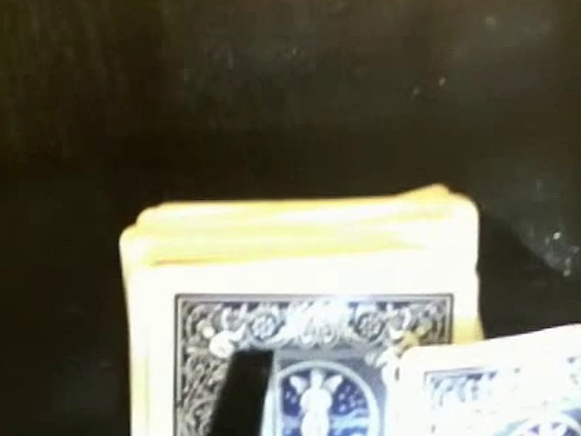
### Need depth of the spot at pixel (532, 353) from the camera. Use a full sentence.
The distance from the camera to the spot at pixel (532, 353) is 20.6 cm.

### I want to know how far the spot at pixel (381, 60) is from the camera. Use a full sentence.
The distance between the lens and the spot at pixel (381, 60) is 19.7 cm.

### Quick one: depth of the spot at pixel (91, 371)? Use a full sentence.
As far as I can tell, the spot at pixel (91, 371) is 20.1 cm from the camera.

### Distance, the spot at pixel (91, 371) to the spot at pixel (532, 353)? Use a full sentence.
Measured point to point, the spot at pixel (91, 371) and the spot at pixel (532, 353) are 8.9 cm apart.

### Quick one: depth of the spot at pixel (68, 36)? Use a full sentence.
The distance from the camera to the spot at pixel (68, 36) is 19.0 cm.

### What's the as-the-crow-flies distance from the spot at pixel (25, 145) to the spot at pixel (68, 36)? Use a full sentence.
The Euclidean distance from the spot at pixel (25, 145) to the spot at pixel (68, 36) measures 2.2 cm.

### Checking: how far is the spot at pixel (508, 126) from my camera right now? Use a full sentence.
The camera is separated from the spot at pixel (508, 126) by 20.2 cm.

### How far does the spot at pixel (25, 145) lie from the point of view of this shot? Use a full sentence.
The spot at pixel (25, 145) is at a depth of 19.3 cm.

